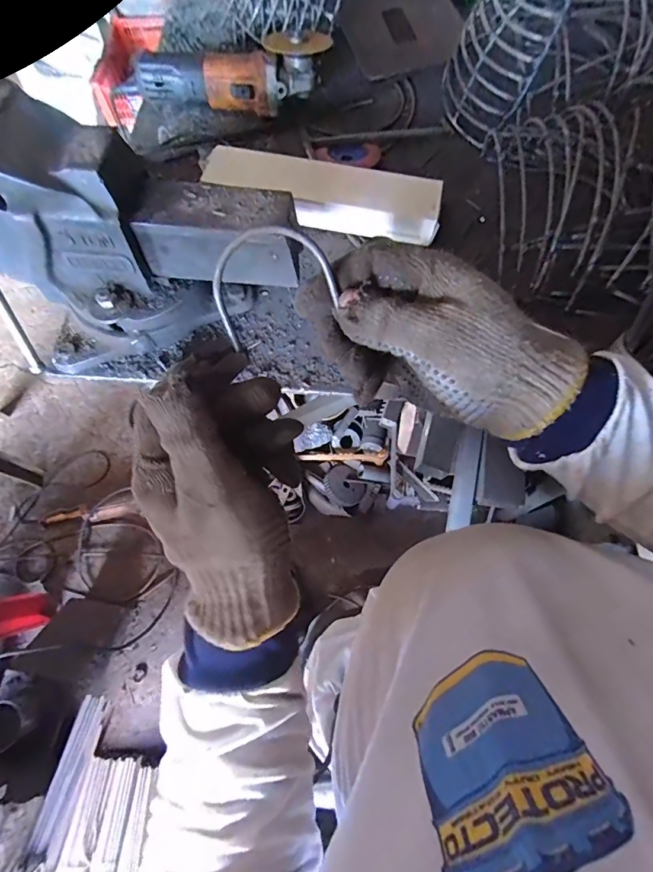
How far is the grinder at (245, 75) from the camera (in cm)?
63.6
